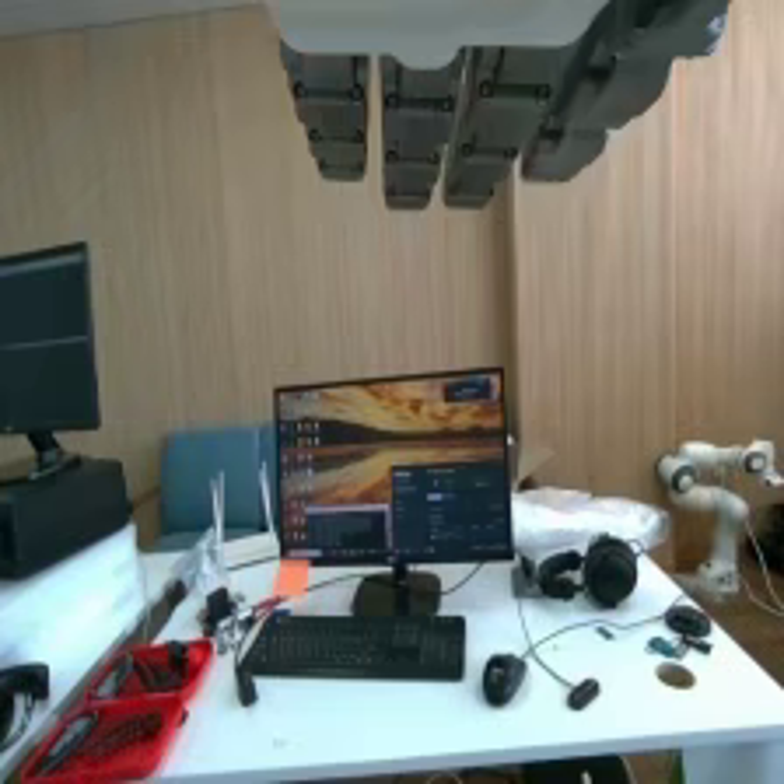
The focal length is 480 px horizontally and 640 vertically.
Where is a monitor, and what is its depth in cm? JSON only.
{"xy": [411, 470], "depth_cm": 106.4}
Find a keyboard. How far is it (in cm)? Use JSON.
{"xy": [299, 645], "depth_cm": 95.6}
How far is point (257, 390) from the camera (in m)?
2.704
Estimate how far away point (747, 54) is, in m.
2.425
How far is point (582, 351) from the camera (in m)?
2.453
